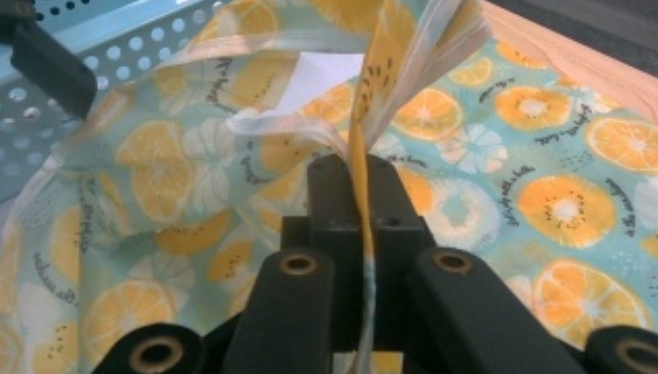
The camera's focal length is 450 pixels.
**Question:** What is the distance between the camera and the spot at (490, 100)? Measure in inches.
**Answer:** Approx. 12.2 in

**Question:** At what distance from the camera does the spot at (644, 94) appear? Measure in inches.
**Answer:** Approx. 13.4 in

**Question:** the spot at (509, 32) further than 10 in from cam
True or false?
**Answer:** True

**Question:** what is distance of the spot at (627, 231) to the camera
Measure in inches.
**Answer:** Approx. 9.5 in

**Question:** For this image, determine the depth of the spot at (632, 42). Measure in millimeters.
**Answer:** Approx. 1358 mm

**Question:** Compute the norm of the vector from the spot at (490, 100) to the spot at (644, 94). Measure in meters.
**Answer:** Approx. 0.127 m

